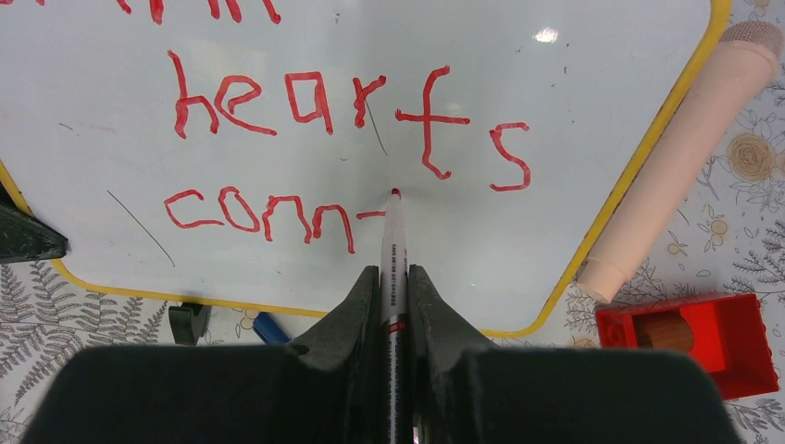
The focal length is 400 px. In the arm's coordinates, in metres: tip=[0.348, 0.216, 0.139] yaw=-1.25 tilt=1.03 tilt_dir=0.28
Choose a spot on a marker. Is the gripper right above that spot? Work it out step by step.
Marker: pixel (396, 393)
Going straight down, the gripper lands at: (394, 275)
Offset right in the picture: about -0.003 m
Offset up in the picture: about -0.028 m
Picture right, in the arm's axes = (cos(yaw), sin(yaw)) = (cos(-1.25), sin(-1.25)) = (0.315, -0.949)
Picture up, in the arm's axes = (-sin(yaw), cos(yaw)) = (0.949, 0.315)
Move = offset right * picture right + offset up * picture up = -0.003 * (0.315, -0.949) + (-0.028) * (0.949, 0.315) = (-0.028, -0.006) m
New position = tip + move = (0.348, 0.216) + (-0.028, -0.006) = (0.320, 0.210) m
Length of the move = sqrt((-0.028)^2 + (-0.006)^2) = 0.029 m
Lined up (within 0.02 m)? 0.029 >= 0.02, so no
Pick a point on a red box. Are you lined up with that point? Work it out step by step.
Red box: pixel (728, 351)
Going straight down, the gripper lands at: (394, 275)
Offset right in the picture: about 0.237 m
Offset up in the picture: about -0.049 m
Picture right, in the arm's axes = (cos(yaw), sin(yaw)) = (cos(-1.25), sin(-1.25)) = (0.315, -0.949)
Picture up, in the arm's axes = (-sin(yaw), cos(yaw)) = (0.949, 0.315)
Move = offset right * picture right + offset up * picture up = 0.237 * (0.315, -0.949) + (-0.049) * (0.949, 0.315) = (0.028, -0.240) m
New position = tip + move = (0.348, 0.216) + (0.028, -0.240) = (0.376, -0.024) m
Length of the move = sqrt(0.028^2 + (-0.240)^2) = 0.242 m
Lined up (within 0.02 m)? 0.242 >= 0.02, so no
